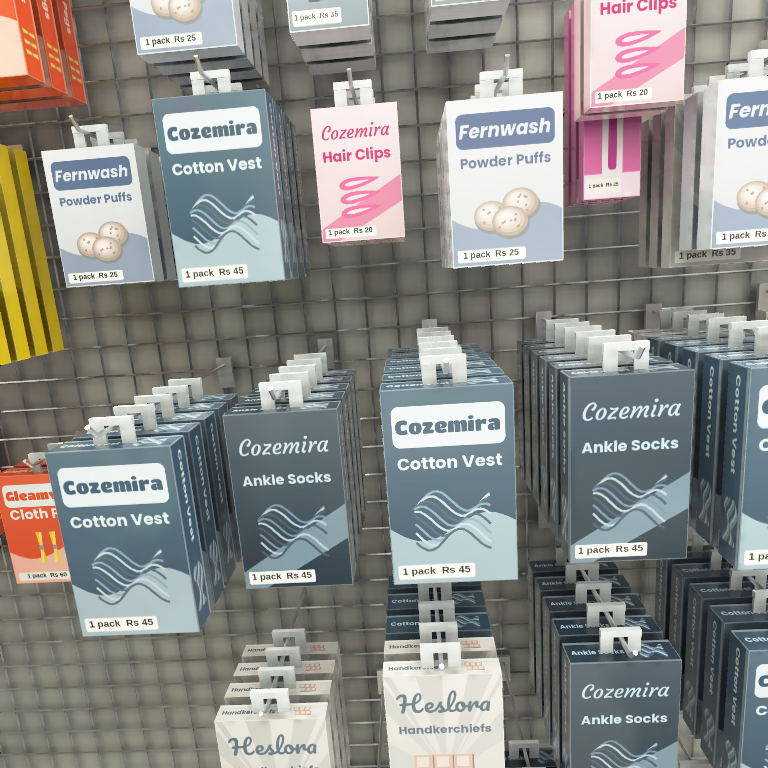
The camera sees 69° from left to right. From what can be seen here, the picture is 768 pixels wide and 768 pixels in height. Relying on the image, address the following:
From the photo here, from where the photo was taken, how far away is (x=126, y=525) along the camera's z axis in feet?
1.867

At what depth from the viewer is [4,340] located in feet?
2.330

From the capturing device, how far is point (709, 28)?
797 mm

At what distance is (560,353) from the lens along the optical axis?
67.3 cm

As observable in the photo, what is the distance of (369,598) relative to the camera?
3.321 feet

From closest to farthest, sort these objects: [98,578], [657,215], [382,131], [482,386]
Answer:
[482,386]
[98,578]
[382,131]
[657,215]

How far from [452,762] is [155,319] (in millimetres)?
757

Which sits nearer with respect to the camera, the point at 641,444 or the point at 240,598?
the point at 641,444

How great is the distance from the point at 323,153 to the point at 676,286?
590 millimetres

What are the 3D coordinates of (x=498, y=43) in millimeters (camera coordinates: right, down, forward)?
(166, -492, 802)

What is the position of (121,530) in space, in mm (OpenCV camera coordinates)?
(-270, 151, 571)

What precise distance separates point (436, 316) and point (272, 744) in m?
0.625

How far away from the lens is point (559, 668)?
660 millimetres

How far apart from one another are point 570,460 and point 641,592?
0.589 meters

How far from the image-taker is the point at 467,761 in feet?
2.052

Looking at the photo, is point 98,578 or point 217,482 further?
point 217,482

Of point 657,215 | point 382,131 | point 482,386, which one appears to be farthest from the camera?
point 657,215

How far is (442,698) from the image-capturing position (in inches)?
23.99

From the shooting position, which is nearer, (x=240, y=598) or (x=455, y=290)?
(x=455, y=290)

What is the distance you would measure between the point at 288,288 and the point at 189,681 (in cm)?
77.7

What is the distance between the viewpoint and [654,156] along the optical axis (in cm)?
71.1

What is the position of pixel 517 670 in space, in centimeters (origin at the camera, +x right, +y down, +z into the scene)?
(24.8, 53.3, 103.2)

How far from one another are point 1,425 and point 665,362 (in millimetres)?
1036
